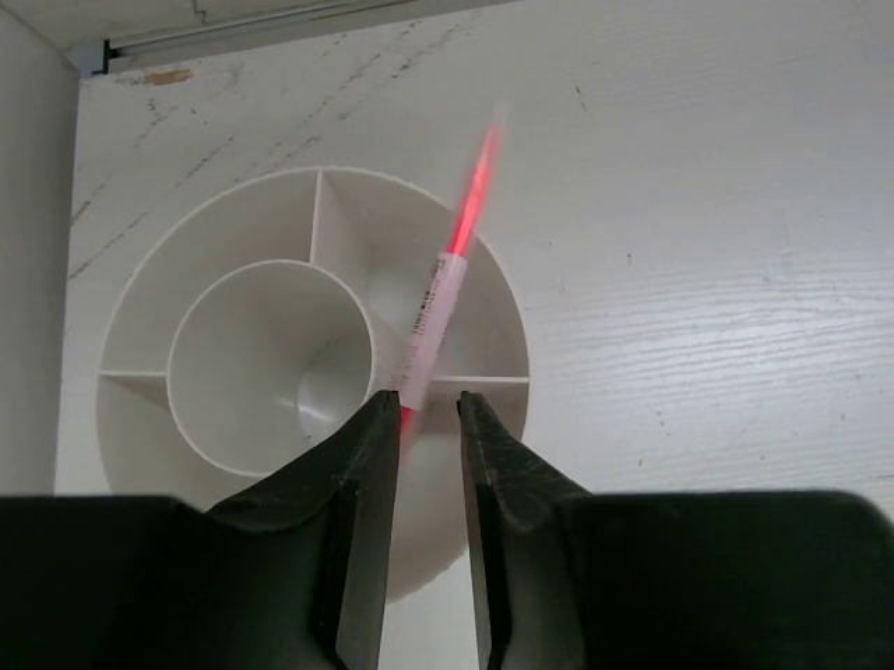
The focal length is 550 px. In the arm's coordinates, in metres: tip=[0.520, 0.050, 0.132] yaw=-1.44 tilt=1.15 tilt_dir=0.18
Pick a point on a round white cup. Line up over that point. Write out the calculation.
Round white cup: at (277, 356)
Where the gripper would land: (469, 438)
Gap right in the image ≈ -0.069 m
Gap up in the image ≈ 0.028 m
Image right, in the arm's axes = (cos(yaw), sin(yaw)) = (cos(-1.44), sin(-1.44)) = (0.130, -0.991)
Image up, in the arm's axes = (-sin(yaw), cos(yaw)) = (0.991, 0.130)
Move = gap right × image right + gap up × image up = -0.069 × (0.130, -0.991) + 0.028 × (0.991, 0.130) = (0.019, 0.072) m
Target = tip + move = (0.520, 0.050) + (0.019, 0.072) = (0.539, 0.122) m
Length of the move = √(0.019² + 0.072²) = 0.074 m
Lined up already (within 0.02 m)? 0.074 ≥ 0.02, so no
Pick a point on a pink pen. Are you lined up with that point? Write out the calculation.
Pink pen: at (449, 272)
Where the gripper would land: (469, 438)
Gap right in the image ≈ 0.004 m
Gap up in the image ≈ 0.044 m
Image right, in the arm's axes = (cos(yaw), sin(yaw)) = (cos(-1.44), sin(-1.44)) = (0.130, -0.991)
Image up, in the arm's axes = (-sin(yaw), cos(yaw)) = (0.991, 0.130)
Move = gap right × image right + gap up × image up = 0.004 × (0.130, -0.991) + 0.044 × (0.991, 0.130) = (0.044, 0.002) m
Target = tip + move = (0.520, 0.050) + (0.044, 0.002) = (0.564, 0.052) m
Length of the move = √(0.044² + 0.002²) = 0.044 m
Lined up (within 0.02 m)? 0.044 ≥ 0.02, so no
